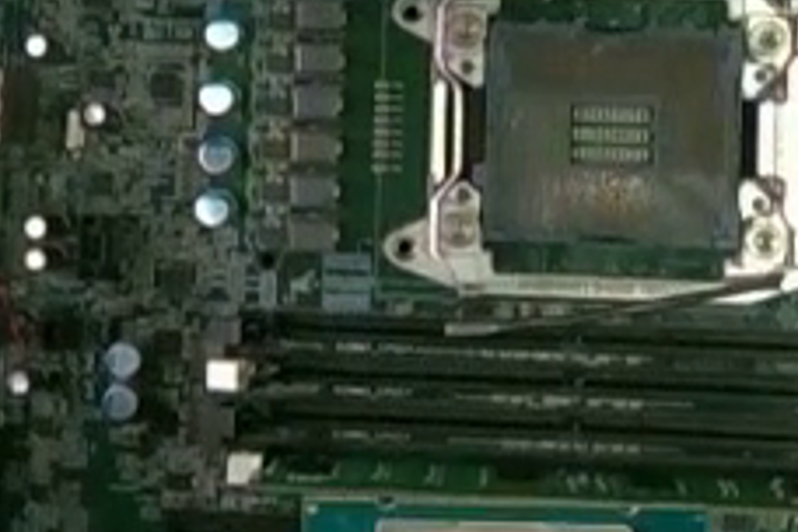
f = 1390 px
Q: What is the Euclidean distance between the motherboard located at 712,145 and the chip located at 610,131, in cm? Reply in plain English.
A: The direct distance between the motherboard located at 712,145 and the chip located at 610,131 works out to 2.3cm.
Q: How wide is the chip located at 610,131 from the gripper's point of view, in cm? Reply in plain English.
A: The estimated width of the chip located at 610,131 is 5.9cm.
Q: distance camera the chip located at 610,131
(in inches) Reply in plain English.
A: The z-distance from the camera to the chip located at 610,131 is 12.6in.
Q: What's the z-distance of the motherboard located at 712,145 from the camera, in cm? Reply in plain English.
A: The estimated depth of the motherboard located at 712,145 from the camera is 31.8cm.
